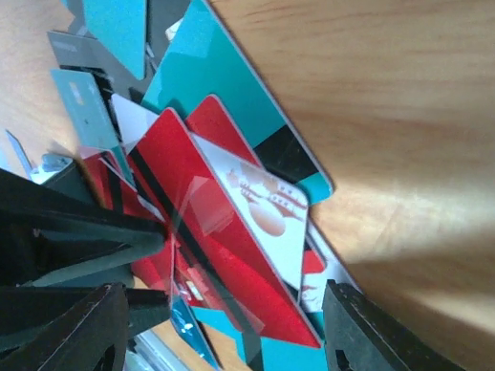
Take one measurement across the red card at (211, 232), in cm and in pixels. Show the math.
Actual size ≈ 8.6 cm
Edges: (147, 131), (279, 339)
Size in the image = sqrt((279 - 147)^2 + (339 - 131)^2) = 246 px
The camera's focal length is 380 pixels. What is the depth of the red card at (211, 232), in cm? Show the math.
Distance = focal length * actual size / size in the image = 380 * 8.6 / 246 = 13.3 cm
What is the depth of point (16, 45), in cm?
22.0
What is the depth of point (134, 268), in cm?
24.9
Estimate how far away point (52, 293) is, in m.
0.120
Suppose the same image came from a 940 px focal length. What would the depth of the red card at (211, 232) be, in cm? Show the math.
Distance = focal length * actual size / size in the image = 940 * 8.6 / 246 = 32.9 cm
